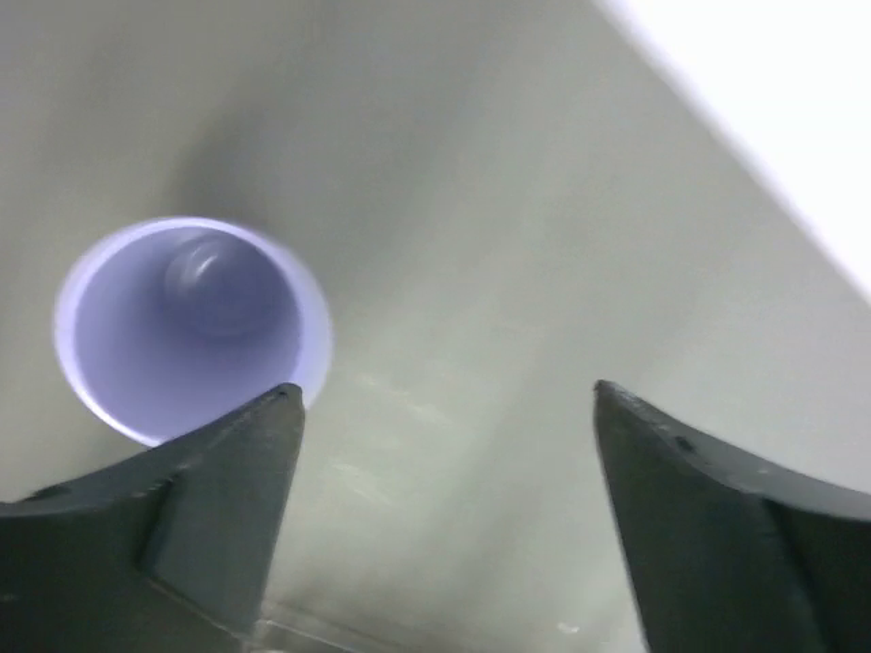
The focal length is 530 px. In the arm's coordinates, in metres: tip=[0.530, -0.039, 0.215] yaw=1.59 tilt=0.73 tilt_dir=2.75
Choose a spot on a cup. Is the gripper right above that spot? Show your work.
Cup: pixel (191, 328)
Going straight down, the gripper lands at: (344, 297)
Gap right in the image ≈ -0.086 m
Gap up in the image ≈ -0.008 m
Image right, in the arm's axes = (cos(yaw), sin(yaw)) = (cos(1.59), sin(1.59)) = (-0.019, 1.000)
Image up, in the arm's axes = (-sin(yaw), cos(yaw)) = (-1.000, -0.019)
Move = gap right × image right + gap up × image up = -0.086 × (-0.019, 1.000) + (-0.008) × (-1.000, -0.019) = (0.010, -0.086) m
New position = tip + move = (0.530, -0.039) + (0.010, -0.086) = (0.540, -0.125) m
Length of the move = √(0.010² + (-0.086)²) = 0.087 m
Lined up (within 0.02 m)? 0.087 ≥ 0.02, so no
